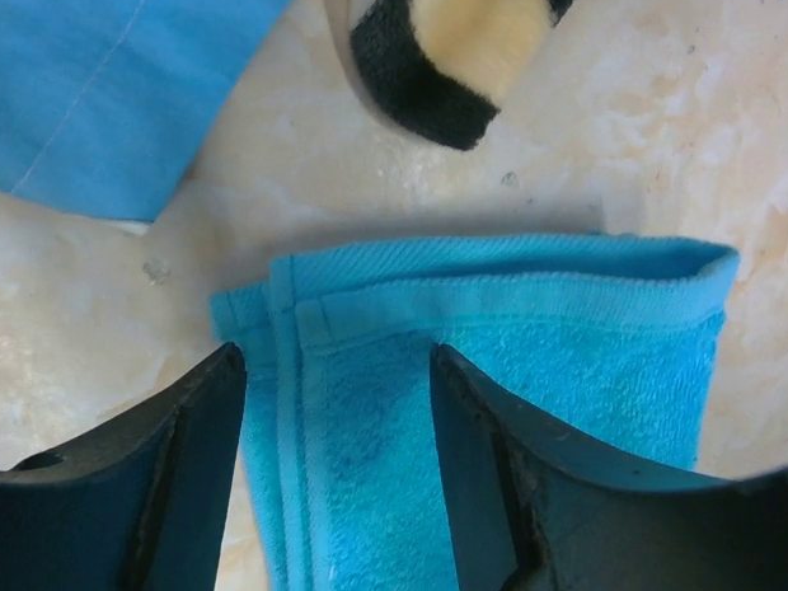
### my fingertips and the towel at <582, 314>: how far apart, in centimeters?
6.6 centimeters.

